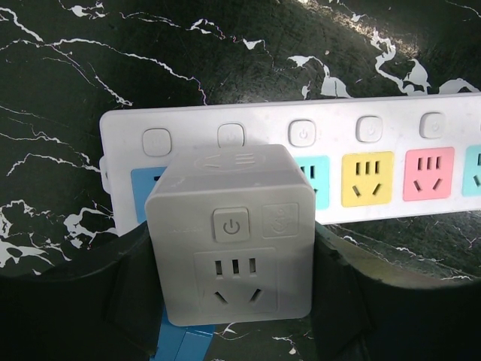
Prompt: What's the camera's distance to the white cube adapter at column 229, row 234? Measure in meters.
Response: Approx. 0.102 meters

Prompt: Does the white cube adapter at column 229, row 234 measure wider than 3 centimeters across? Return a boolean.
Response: True

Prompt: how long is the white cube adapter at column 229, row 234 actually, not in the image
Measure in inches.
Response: Approx. 3.2 inches

